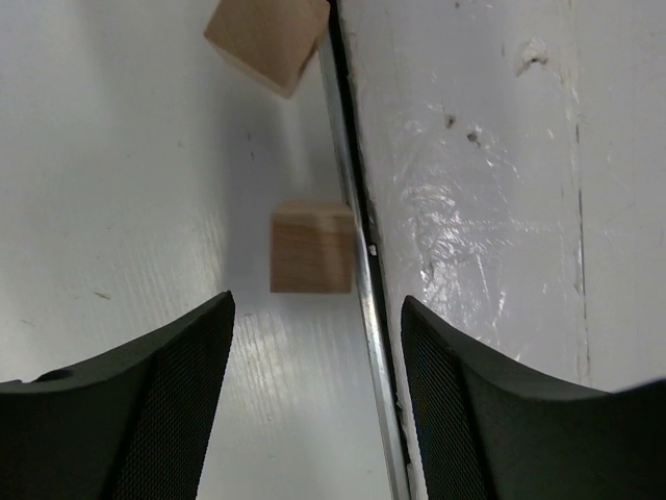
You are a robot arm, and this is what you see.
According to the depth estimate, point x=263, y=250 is 173 mm from the camera.
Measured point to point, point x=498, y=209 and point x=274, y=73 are 105 mm apart.
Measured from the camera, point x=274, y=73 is 132 mm away.
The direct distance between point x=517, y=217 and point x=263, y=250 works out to 109 mm.
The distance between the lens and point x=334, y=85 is 160 mm.
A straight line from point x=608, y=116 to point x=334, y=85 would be 115 mm long.
